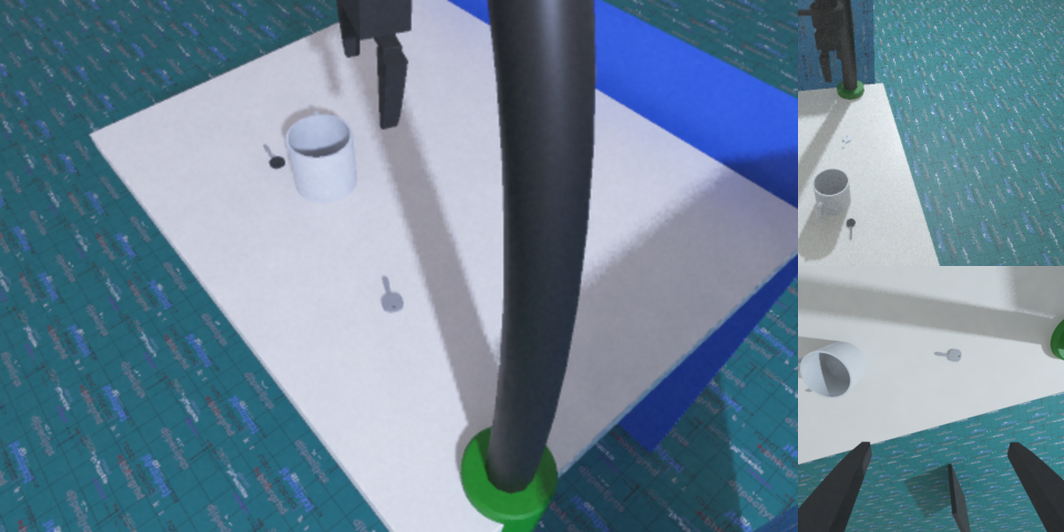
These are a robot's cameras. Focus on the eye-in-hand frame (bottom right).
Which way is the mug from the gripper, left or right? Answer: left
How far must the arm move sideways so the gripper is aligned with the key at x=952, y=355 (cm)? Answer: right by 4.0
I want to know how far the mug is from the camera. Use cm. Answer: 38.3
